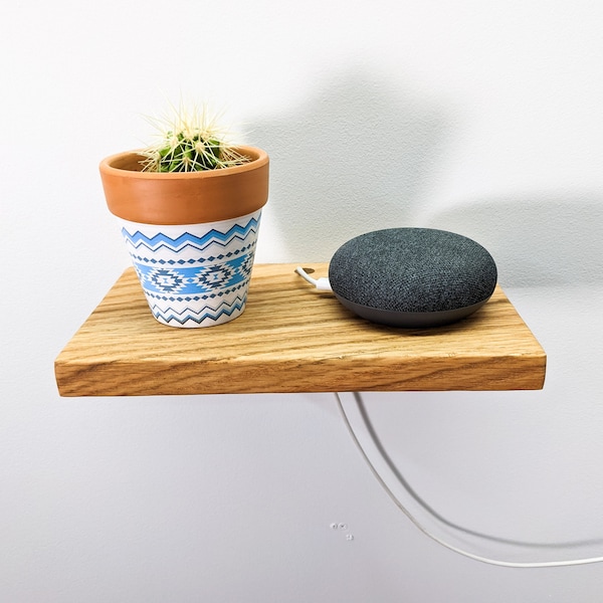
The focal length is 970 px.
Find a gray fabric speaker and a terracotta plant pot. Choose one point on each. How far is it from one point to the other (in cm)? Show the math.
Gray fabric speaker: pixel (413, 276), depth ≈ 55.0 cm
Terracotta plant pot: pixel (190, 233), depth ≈ 54.4 cm
Offset across the image ≈ 12.8 cm
Depth offset = 55.0 - 54.4 = 0.6 cm
Straight-line distance = √(offset across the image² + depth offset²) = √(12.8² + 0.6²) = 12.8 cm
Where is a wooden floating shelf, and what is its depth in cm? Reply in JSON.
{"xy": [291, 348], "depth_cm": 55.3}
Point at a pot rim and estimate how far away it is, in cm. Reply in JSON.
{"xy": [128, 159], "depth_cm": 58.3}
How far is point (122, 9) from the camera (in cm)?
61.8
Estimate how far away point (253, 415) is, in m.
0.72
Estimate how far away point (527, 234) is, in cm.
66.6
